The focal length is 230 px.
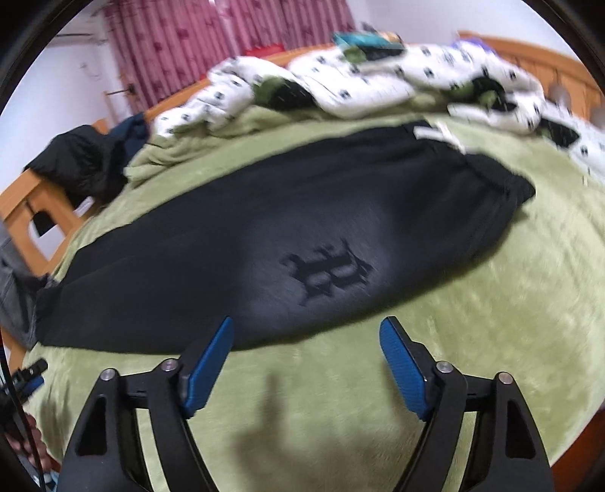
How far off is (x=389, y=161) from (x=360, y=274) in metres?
0.196

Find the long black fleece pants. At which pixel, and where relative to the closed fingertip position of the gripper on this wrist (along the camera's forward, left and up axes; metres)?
(265, 235), offset (0.099, 0.042, 0.059)

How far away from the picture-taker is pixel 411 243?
0.633 ft

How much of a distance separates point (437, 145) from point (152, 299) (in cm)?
42.4

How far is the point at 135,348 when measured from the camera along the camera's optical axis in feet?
0.621

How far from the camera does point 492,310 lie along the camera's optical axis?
0.143m

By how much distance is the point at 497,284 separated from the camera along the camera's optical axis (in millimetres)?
155

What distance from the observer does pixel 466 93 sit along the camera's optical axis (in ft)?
1.331

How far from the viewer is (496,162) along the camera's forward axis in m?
0.204

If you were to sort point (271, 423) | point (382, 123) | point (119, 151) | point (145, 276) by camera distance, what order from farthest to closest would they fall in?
point (119, 151) > point (382, 123) > point (145, 276) > point (271, 423)

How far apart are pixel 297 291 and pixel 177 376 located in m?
0.131

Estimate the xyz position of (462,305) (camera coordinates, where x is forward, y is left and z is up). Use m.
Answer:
(0.156, -0.126, -0.039)

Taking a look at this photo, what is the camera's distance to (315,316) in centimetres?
17.4

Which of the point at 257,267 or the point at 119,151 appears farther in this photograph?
the point at 119,151

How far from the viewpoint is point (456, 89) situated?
1.362 ft

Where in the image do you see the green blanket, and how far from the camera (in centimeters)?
(492,322), 13.7 centimeters

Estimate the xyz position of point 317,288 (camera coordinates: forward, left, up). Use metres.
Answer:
(0.188, -0.008, -0.025)

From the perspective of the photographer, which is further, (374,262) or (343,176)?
(343,176)

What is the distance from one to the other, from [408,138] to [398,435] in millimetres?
377
